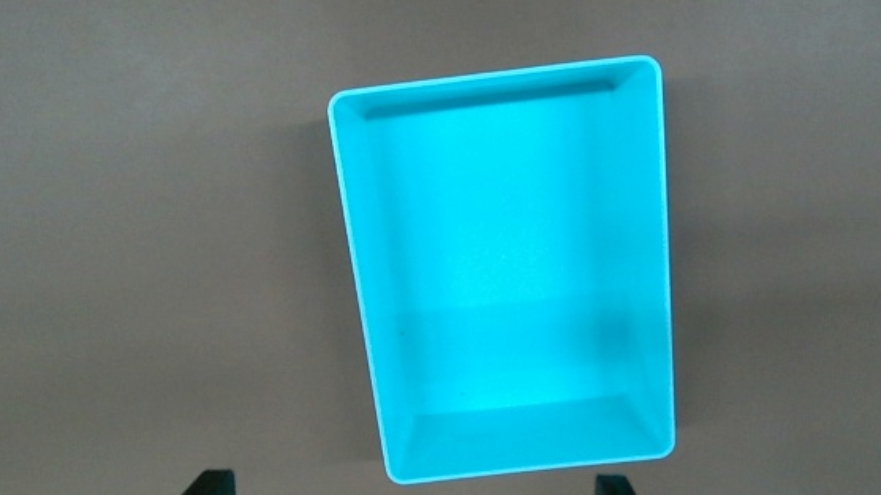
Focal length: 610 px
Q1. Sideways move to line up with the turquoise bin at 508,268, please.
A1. Right 5.8 cm

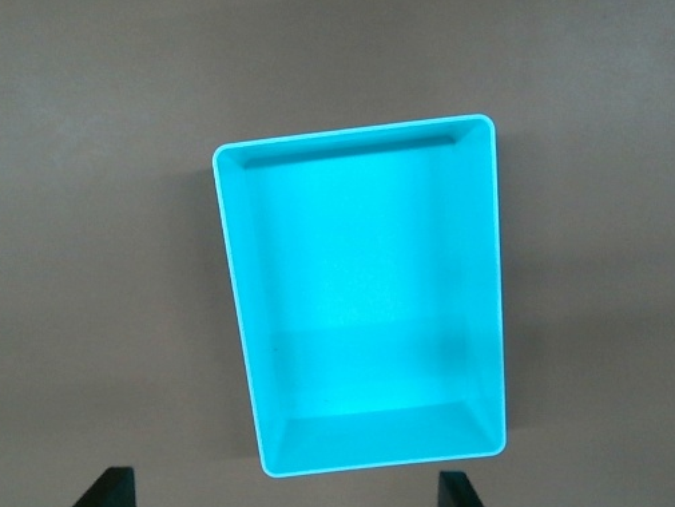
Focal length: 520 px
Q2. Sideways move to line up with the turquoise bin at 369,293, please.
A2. Right 6.2 cm

